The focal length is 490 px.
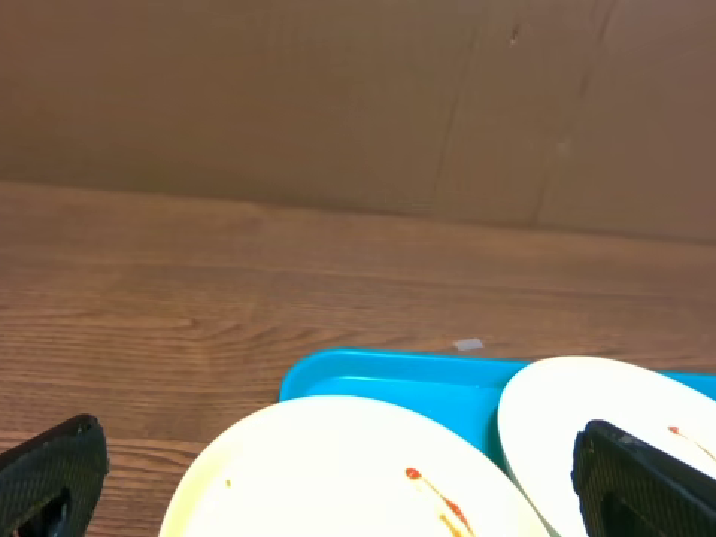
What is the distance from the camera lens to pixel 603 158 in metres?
0.612

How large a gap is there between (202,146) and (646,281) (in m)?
0.546

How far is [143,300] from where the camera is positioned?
0.405 metres

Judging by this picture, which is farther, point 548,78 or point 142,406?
point 548,78

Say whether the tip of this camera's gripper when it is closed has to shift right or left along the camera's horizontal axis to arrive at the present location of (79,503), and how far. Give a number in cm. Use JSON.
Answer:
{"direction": "left", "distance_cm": 4.6}

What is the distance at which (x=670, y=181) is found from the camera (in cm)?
63.3

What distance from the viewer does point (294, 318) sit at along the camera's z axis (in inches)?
16.24

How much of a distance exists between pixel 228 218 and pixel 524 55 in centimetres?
37.8

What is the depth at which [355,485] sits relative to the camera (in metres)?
0.270

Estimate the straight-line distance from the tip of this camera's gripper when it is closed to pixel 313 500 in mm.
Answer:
188

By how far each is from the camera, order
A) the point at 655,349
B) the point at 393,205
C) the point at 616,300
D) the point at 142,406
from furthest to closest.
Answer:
the point at 393,205 > the point at 616,300 > the point at 655,349 > the point at 142,406

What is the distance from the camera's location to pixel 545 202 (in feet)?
2.098

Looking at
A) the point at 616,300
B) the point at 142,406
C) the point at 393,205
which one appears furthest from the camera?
the point at 393,205

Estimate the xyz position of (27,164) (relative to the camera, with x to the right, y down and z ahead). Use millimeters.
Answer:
(-416, -130, 591)

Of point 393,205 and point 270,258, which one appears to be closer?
point 270,258

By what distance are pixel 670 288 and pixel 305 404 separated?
0.477m

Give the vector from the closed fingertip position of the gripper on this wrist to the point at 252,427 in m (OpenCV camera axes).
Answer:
(-0.053, 0.052, 0.165)

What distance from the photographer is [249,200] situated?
0.622 meters

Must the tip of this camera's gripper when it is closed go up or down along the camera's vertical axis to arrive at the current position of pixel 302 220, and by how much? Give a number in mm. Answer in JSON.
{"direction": "up", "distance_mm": 92}

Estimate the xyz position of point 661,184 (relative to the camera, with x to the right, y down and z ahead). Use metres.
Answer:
(0.391, -0.109, 0.634)

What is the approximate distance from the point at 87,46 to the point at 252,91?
0.185 metres

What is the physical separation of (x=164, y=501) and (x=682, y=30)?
2.170 ft

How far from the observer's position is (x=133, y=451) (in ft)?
0.914

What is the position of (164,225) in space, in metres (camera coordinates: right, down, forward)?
(-0.212, -0.047, 0.524)

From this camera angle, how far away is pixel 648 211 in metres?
0.655

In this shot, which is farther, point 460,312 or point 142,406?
point 460,312

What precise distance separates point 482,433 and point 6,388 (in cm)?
31.5
